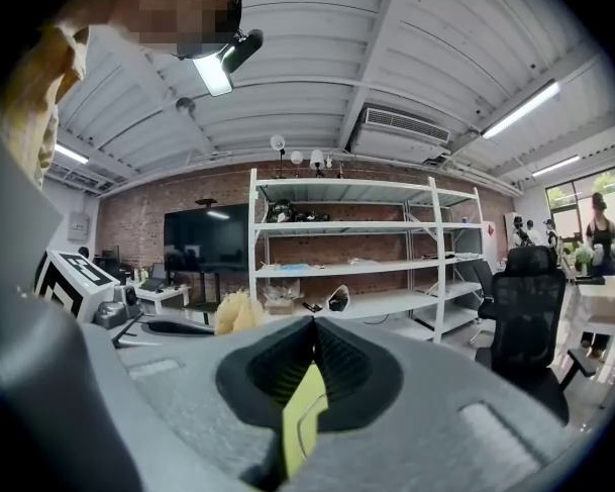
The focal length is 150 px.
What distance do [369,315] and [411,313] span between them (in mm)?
1162

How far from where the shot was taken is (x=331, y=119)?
165.3 cm

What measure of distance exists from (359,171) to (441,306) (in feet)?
6.99

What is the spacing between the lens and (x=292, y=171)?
6.700ft

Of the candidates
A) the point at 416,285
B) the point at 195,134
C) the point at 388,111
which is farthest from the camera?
the point at 416,285

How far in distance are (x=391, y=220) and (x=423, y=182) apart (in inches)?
40.81

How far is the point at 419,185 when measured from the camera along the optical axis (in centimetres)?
140.9

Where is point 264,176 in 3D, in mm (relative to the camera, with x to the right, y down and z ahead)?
(-625, -991, 2016)

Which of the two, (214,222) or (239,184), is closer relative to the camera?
(214,222)

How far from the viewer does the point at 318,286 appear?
1993 millimetres

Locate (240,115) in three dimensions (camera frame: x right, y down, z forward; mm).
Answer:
(-856, -1632, 1473)

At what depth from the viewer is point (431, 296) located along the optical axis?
147.3cm

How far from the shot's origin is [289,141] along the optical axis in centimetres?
206.8

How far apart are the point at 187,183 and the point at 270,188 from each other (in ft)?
5.54

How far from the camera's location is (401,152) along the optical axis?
177.1 cm

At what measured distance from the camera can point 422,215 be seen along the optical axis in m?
2.06

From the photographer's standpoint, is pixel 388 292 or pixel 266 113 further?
pixel 388 292

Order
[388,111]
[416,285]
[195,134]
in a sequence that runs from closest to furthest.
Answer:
1. [388,111]
2. [195,134]
3. [416,285]

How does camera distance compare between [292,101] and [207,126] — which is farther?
[207,126]

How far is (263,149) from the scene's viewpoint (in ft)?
6.31

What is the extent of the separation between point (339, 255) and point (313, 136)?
1.79 meters

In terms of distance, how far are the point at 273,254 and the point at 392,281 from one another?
5.733 feet

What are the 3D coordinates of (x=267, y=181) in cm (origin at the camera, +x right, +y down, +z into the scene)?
(-38.4, -60.9, 134.8)
